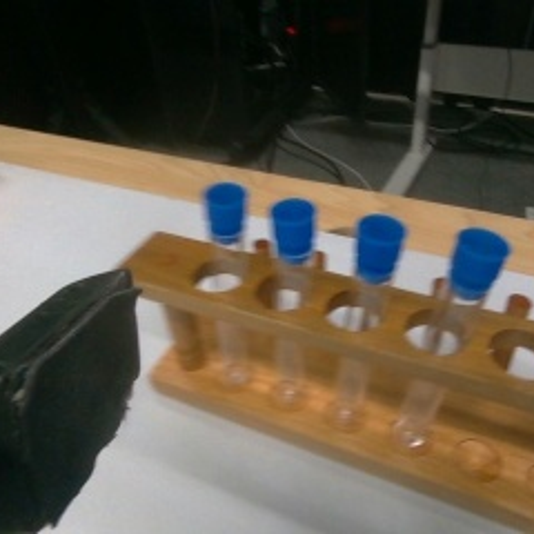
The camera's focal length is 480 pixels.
Q1. Going to the test tube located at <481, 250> after the blue cap located at <379, 236>, would the gripper head left or right?
A1. right

Q2. If the test tube and the blue cap located at <379, 236> swapped places, which one would move leftward in the picture, the blue cap located at <379, 236> or the test tube?
A2. the test tube

